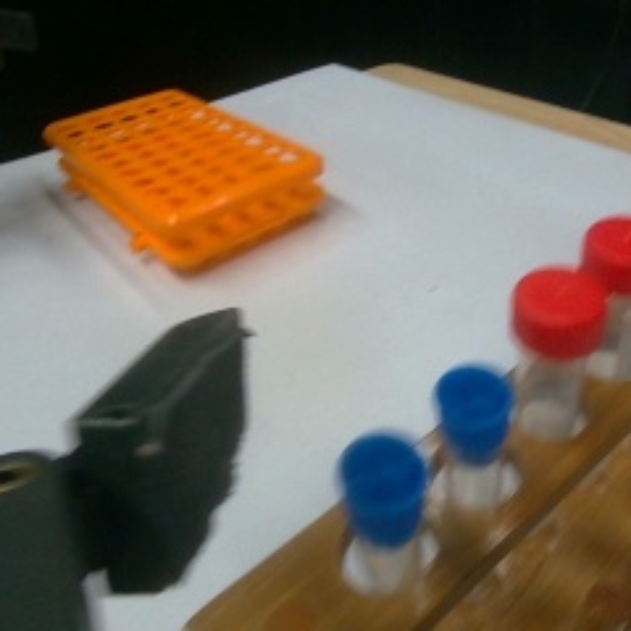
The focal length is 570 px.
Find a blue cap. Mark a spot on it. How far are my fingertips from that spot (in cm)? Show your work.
Where the fingertips would meet: at (435, 348), depth ~ 11.2 cm
Blue cap: at (474, 395), depth ~ 11.8 cm
Ahead = object depth - fingertip depth = 11.8 - 11.2 = 0.6 cm
Right of the fingertips ~ 0.8 cm
Down from the fingertips ~ 1.0 cm
Distance = sqrt(ahead**2 + right**2 + down**2) = sqrt(0.6**2 + 0.8**2 + 1.0**2) = 1.4 cm
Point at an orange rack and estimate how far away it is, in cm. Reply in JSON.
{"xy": [203, 182], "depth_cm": 38.2}
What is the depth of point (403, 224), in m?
0.407
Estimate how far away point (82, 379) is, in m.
0.306
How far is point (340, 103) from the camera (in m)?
0.611
